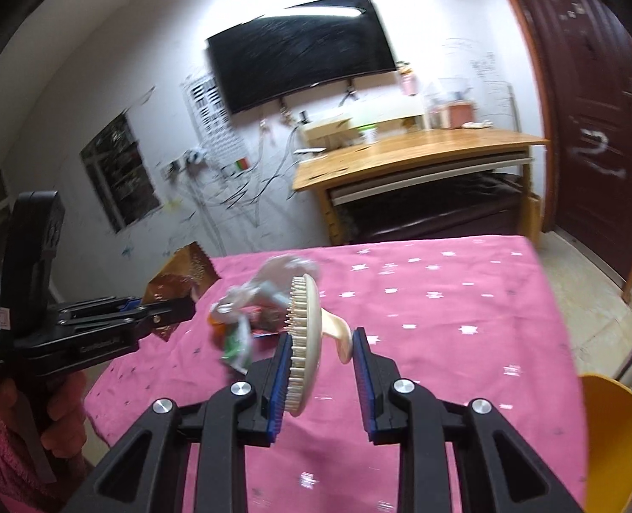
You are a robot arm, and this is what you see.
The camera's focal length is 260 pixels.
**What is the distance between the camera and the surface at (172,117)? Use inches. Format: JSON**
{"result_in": 49.6}

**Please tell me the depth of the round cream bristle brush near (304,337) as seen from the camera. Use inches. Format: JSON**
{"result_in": 4.5}

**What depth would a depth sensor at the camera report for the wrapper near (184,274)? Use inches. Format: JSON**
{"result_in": 7.2}

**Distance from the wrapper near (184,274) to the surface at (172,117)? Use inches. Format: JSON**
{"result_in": 63.0}

